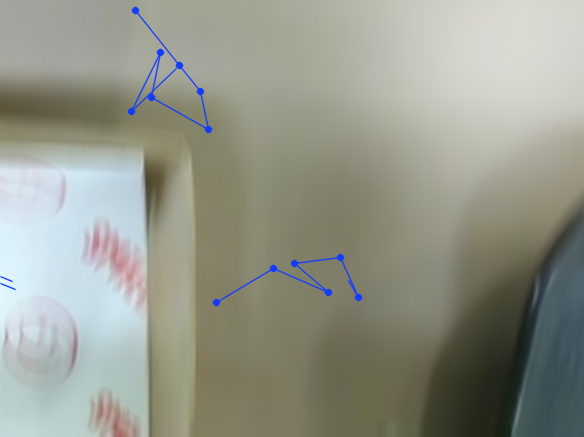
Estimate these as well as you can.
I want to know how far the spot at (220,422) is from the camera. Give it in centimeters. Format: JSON {"answer_cm": 16}
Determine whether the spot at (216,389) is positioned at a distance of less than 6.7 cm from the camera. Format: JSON {"answer": false}
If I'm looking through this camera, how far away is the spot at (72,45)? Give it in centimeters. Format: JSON {"answer_cm": 14}
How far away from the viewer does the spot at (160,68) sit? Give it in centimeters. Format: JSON {"answer_cm": 14}
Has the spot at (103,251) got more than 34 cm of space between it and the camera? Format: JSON {"answer": false}
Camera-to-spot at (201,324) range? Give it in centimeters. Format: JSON {"answer_cm": 16}
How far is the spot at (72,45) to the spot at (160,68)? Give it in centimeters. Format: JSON {"answer_cm": 2}
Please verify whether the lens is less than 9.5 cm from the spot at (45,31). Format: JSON {"answer": false}
